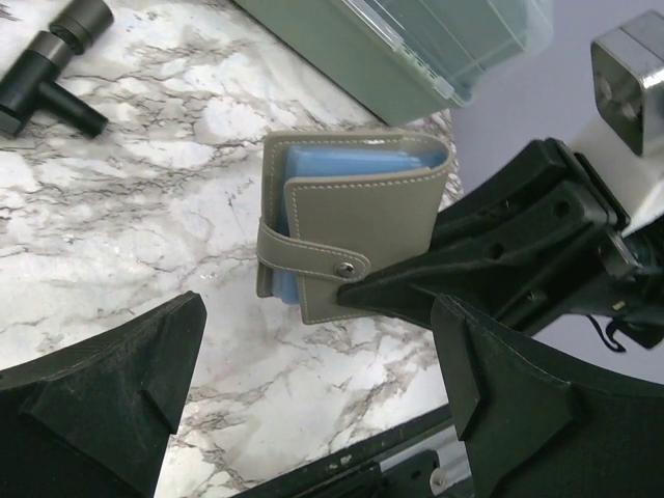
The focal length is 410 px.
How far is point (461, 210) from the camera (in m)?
0.211
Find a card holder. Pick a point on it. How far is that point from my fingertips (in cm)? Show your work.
Where the fingertips would meet: pixel (317, 305), depth: about 14.9 cm
Card holder: pixel (354, 225), depth: about 17.8 cm
Ahead = object depth - fingertip depth = 17.8 - 14.9 = 2.9 cm
Right of the fingertips: about 1.5 cm
Down from the fingertips: about -3.1 cm
Distance = sqrt(ahead^2 + right^2 + down^2) = sqrt(2.9^2 + 1.5^2 + (-3.1)^2) = 4.5 cm
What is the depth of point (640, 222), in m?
0.171
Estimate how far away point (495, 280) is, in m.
0.206
